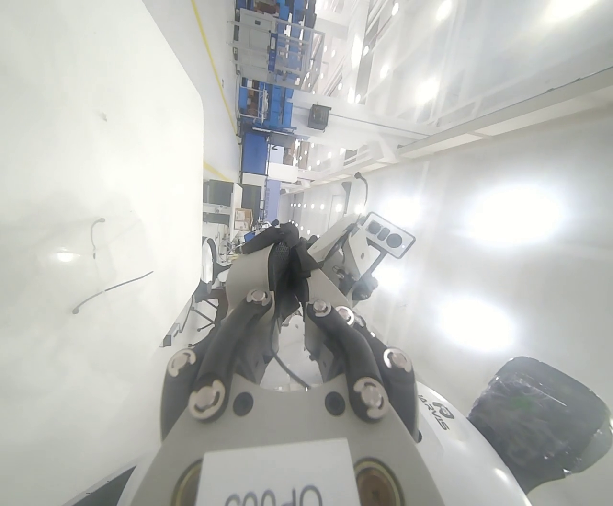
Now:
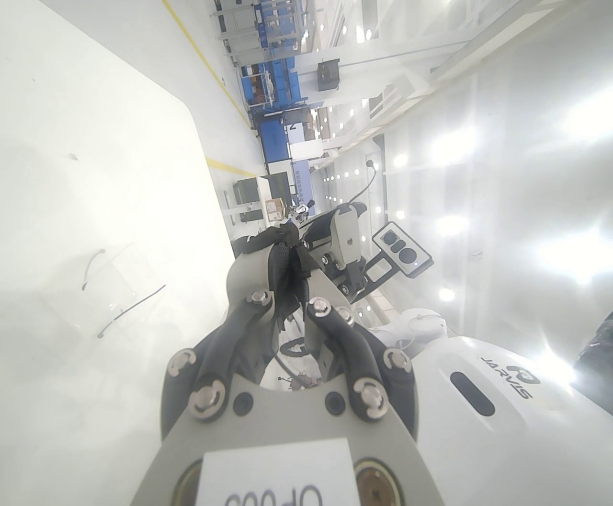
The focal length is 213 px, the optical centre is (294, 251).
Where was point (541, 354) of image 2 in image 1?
hidden
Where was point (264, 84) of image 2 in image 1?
[260, 100]
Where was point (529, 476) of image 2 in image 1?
[442, 494]
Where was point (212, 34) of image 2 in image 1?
[224, 37]
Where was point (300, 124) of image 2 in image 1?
[282, 148]
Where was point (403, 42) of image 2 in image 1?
[383, 117]
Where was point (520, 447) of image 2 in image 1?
[438, 469]
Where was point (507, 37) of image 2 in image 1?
[452, 144]
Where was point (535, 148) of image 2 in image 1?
[457, 231]
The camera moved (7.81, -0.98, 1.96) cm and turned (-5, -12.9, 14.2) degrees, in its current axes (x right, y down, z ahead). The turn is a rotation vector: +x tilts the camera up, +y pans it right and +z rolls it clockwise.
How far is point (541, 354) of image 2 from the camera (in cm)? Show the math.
In image 1: hidden, so can't triangulate
Depth by eye ~ 326.2 cm
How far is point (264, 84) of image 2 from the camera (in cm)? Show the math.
In image 1: (260, 100)
Lens distortion: small
Corrected for the turn = (260, 100) rotated by (5, 12.9, -14.2) degrees = (268, 83)
Shift in x = 268 - 264 = 4 px, too small to triangulate
Depth by eye ~ 480.7 cm
